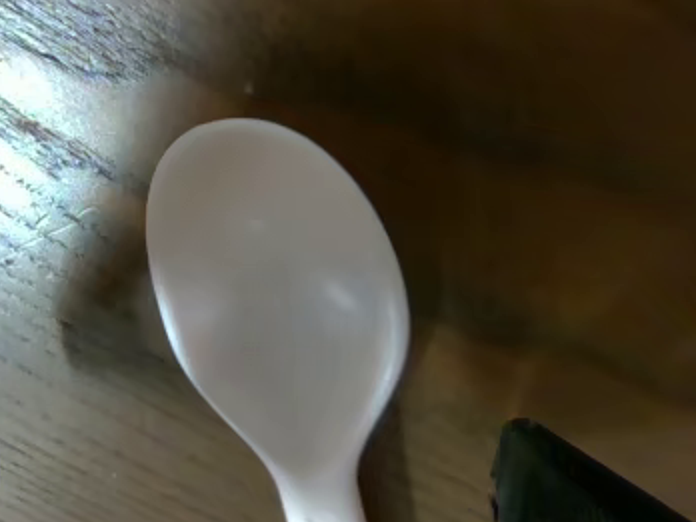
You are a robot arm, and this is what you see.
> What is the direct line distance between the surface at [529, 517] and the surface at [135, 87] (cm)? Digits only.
7.6
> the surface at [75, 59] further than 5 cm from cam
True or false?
true
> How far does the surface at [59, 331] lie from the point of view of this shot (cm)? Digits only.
10.0
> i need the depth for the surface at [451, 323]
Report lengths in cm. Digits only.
9.8
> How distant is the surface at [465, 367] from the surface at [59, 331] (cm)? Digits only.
6.4
